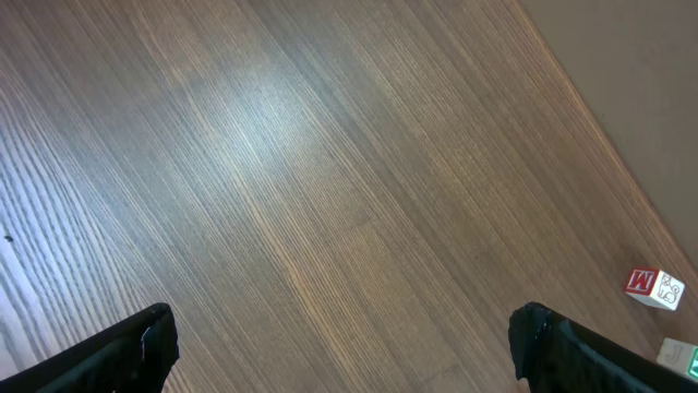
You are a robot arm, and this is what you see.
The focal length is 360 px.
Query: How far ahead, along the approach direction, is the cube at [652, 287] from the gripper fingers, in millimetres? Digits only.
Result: 203
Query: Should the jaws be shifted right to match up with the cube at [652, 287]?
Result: Yep.
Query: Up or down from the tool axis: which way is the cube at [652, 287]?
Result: down
